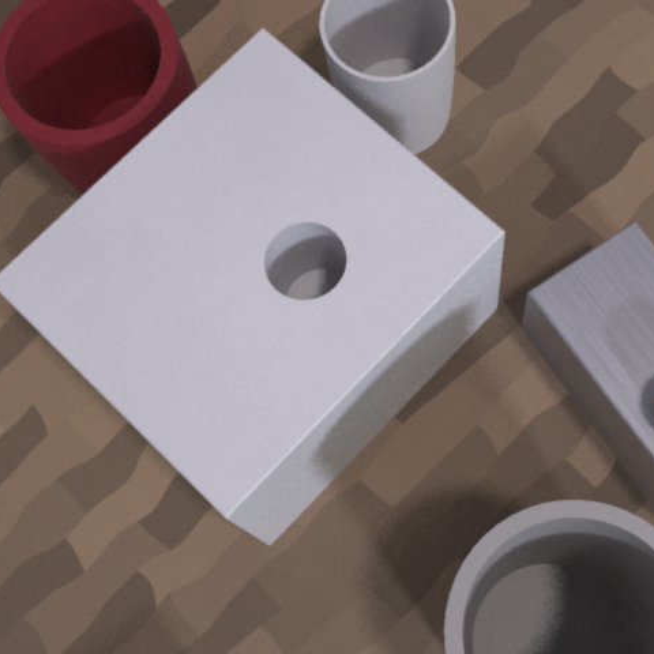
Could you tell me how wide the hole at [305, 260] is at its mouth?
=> 1.9 cm
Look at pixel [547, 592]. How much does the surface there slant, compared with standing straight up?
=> 90 degrees
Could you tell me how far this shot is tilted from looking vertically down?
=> 18 degrees
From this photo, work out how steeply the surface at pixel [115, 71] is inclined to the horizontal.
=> 85 degrees
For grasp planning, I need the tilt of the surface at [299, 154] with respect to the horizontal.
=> 0 degrees
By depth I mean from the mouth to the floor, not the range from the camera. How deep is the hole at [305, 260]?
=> 3.3 cm
